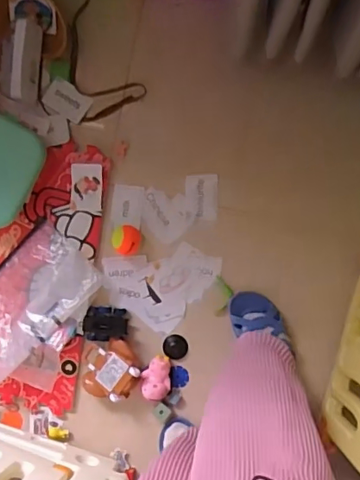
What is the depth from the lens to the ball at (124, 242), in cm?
113.4
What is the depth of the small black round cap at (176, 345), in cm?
114.8
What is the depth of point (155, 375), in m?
1.111
